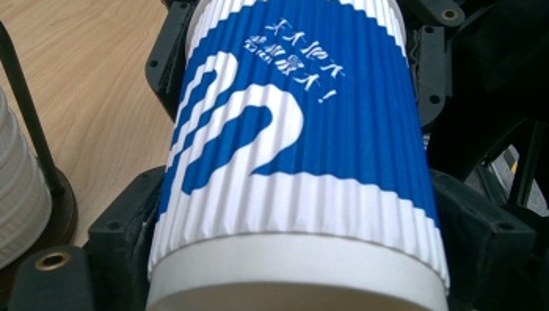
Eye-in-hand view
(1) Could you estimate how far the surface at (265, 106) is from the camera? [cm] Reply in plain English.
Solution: The range from the camera to the surface at (265, 106) is 6.1 centimeters.
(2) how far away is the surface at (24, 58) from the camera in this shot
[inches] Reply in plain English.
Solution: From where the picture was taken, the surface at (24, 58) is about 12.1 inches away.
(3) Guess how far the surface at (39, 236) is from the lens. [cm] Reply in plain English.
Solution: From where the picture was taken, the surface at (39, 236) is about 18.4 centimeters away.
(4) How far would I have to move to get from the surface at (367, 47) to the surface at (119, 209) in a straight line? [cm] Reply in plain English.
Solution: The surface at (367, 47) and the surface at (119, 209) sit about 6.2 centimeters from each other.
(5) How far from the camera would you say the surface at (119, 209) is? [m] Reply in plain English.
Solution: Measured from the camera, the surface at (119, 209) is 0.071 meters away.
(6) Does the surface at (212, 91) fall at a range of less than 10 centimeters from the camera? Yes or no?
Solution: yes
